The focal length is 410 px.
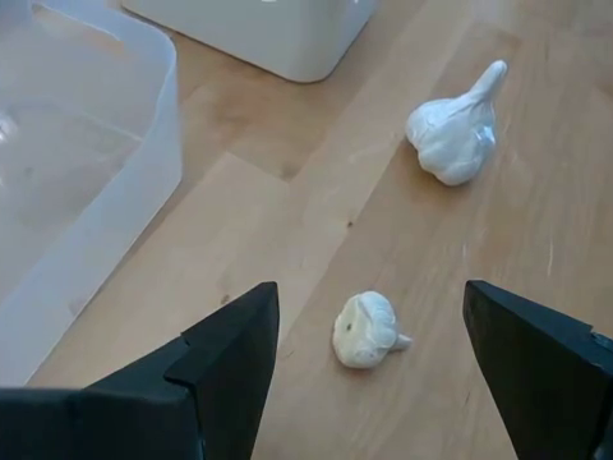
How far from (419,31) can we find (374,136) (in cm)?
13.2

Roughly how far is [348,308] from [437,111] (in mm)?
138

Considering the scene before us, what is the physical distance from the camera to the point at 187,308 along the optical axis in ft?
0.705

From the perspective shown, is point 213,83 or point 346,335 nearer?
point 346,335

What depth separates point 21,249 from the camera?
0.731ft

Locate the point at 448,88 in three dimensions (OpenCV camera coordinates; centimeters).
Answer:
(11.1, -11.0, 31.6)

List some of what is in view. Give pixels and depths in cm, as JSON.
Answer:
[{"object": "small garlic bulb", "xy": [365, 329], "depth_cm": 19.1}]

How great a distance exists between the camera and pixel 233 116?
0.281 m

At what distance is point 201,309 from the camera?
0.215 meters

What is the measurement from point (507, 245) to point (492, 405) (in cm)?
9.8

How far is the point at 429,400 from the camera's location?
20.3 centimetres

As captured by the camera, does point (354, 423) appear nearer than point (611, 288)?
Yes

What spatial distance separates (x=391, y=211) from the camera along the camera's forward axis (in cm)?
25.6

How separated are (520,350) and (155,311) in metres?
0.180

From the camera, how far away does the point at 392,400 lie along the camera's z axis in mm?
201

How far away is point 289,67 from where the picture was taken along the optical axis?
29.0 cm

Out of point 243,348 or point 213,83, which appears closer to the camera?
point 243,348

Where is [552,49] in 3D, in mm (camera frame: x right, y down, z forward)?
(220, -162, 356)
